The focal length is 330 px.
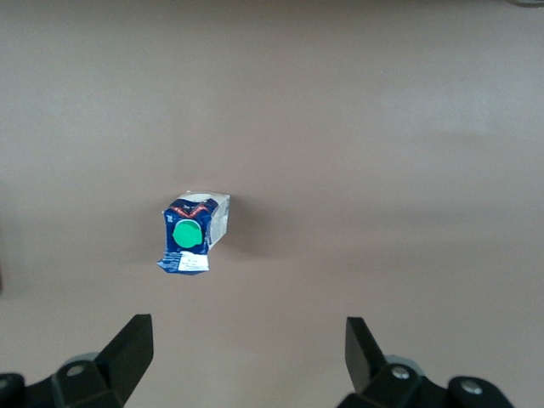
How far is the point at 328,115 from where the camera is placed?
56.2cm

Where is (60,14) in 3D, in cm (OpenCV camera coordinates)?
(-34.1, -30.4, 52.1)

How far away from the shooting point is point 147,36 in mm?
531

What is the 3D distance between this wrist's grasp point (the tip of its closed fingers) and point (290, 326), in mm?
494

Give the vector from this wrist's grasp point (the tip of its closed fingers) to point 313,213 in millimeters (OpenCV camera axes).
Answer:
(81, -45, 426)

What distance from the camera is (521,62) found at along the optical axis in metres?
0.558

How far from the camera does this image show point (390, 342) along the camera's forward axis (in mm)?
638

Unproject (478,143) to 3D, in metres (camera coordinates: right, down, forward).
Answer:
(0.362, -0.110, 0.579)

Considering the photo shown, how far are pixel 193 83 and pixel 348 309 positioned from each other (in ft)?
1.615

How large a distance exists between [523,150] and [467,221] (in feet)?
0.517

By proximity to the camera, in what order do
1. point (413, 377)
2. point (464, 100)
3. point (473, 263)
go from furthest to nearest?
point (473, 263) → point (464, 100) → point (413, 377)

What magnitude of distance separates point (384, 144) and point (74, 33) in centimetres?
54.6

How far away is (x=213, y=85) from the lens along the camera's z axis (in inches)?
21.55

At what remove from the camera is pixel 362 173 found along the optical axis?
1.906 ft

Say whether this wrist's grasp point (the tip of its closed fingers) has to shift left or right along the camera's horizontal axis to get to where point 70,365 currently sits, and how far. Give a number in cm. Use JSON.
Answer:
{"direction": "left", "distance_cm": 6.1}

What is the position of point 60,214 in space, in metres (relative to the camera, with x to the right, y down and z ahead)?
(-0.376, 0.016, 0.574)

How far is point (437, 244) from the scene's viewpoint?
607 mm

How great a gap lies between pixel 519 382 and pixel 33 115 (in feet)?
3.421

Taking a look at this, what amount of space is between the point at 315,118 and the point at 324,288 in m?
0.309

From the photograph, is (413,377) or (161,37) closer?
(413,377)

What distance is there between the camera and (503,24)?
54.7 centimetres

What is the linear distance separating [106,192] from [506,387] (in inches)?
33.98

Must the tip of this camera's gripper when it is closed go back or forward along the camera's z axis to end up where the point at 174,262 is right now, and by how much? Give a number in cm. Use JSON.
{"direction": "forward", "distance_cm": 23.6}

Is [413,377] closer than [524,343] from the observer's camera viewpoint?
Yes

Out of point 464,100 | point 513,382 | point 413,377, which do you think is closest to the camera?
point 413,377

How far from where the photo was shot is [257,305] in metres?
0.615

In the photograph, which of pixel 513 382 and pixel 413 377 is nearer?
pixel 413 377
